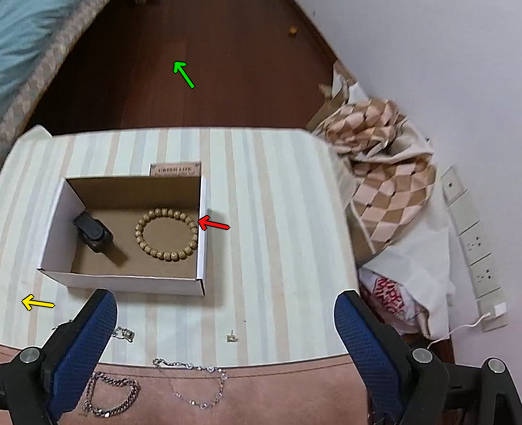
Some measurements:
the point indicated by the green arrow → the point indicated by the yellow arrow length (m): 1.295
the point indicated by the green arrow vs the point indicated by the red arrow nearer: point indicated by the red arrow
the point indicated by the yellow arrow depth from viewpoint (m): 0.281
